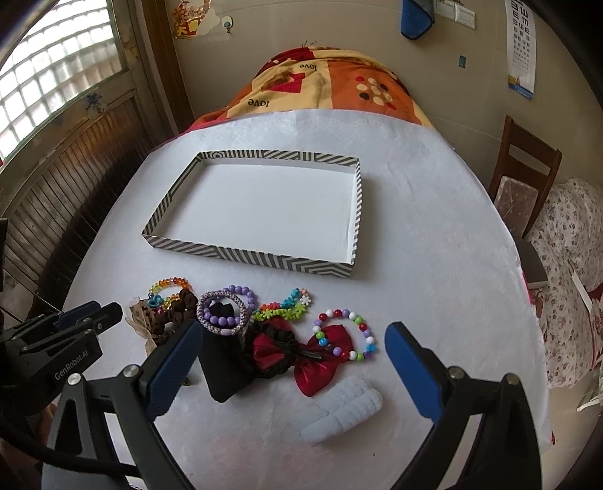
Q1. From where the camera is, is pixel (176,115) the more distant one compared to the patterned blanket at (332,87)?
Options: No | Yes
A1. Yes

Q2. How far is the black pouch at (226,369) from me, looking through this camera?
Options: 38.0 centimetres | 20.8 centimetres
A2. 20.8 centimetres

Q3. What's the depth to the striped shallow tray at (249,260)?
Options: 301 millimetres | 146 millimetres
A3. 301 millimetres

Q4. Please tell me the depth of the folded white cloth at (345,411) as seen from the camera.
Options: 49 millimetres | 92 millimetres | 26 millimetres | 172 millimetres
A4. 172 millimetres

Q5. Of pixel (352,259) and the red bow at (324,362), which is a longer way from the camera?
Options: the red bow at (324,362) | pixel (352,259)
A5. pixel (352,259)

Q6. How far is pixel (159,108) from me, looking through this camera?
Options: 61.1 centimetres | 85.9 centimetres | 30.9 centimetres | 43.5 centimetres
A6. 61.1 centimetres

